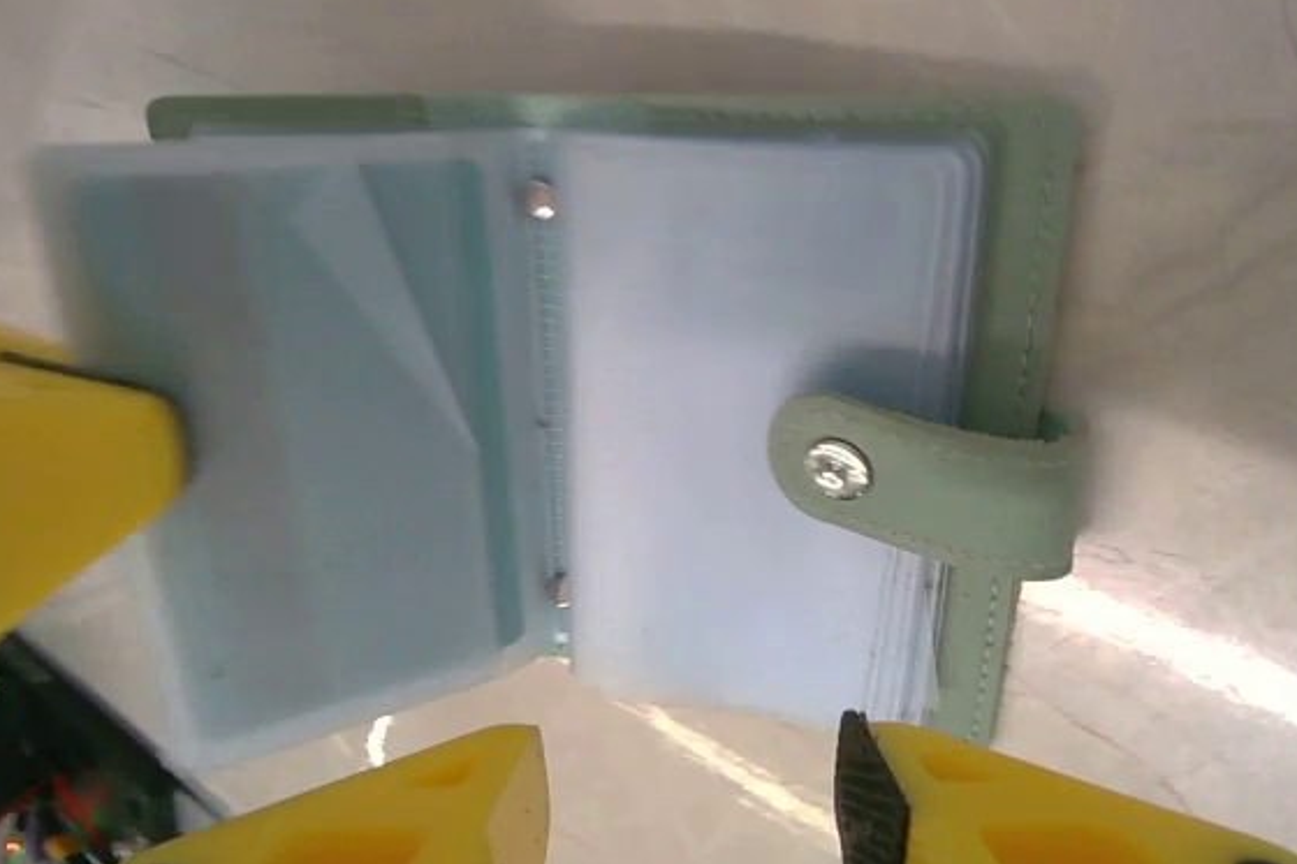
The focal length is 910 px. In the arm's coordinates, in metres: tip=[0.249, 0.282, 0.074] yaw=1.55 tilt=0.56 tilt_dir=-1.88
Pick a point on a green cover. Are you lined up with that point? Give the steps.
Green cover: at (1029, 133)
Going straight down, the gripper lands at: (881, 562)
Error right in the picture ≈ 0.015 m
Error up in the picture ≈ 0.061 m
Picture right, in the arm's axes = (cos(yaw), sin(yaw)) = (cos(1.55), sin(1.55)) = (0.021, 1.000)
Picture up, in the arm's axes = (-sin(yaw), cos(yaw)) = (-1.000, 0.021)
Move = error right * picture right + error up * picture up = 0.015 * (0.021, 1.000) + 0.061 * (-1.000, 0.021) = (-0.061, 0.016) m
New position = tip + move = (0.249, 0.282) + (-0.061, 0.016) = (0.188, 0.298) m
Distance to move = sqrt((-0.061)^2 + 0.016^2) = 0.063 m
Lined up (within 0.02 m)? 0.063 >= 0.02, so no
